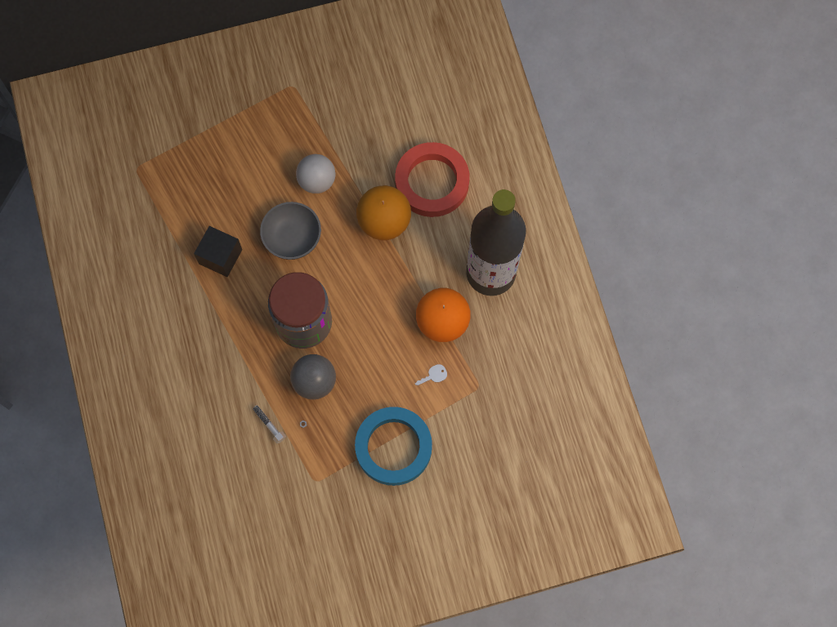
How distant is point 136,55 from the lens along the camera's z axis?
2124mm

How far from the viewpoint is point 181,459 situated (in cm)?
194.0

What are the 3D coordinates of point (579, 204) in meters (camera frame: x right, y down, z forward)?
(0.365, -0.248, 3.022)

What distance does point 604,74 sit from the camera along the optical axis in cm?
311.4

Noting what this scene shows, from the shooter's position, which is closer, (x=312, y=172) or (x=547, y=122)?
(x=312, y=172)

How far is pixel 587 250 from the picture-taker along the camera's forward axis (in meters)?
2.991

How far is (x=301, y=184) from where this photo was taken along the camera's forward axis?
6.627 ft

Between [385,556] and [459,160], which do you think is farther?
[459,160]

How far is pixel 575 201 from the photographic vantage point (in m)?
3.024

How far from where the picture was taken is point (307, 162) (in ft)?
6.590

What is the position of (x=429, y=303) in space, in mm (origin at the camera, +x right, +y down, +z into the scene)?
(16, -15, 1934)

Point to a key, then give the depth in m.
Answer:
(435, 375), 1.972 m

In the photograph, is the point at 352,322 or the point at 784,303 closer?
the point at 352,322

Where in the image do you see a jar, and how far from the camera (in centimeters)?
(300, 310), 187.6 centimeters

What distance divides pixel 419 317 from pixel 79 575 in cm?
122.7

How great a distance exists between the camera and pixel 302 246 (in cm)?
202.8

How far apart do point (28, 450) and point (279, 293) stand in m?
1.212

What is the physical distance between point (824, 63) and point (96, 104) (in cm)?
180.5

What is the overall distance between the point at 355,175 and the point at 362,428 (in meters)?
0.405
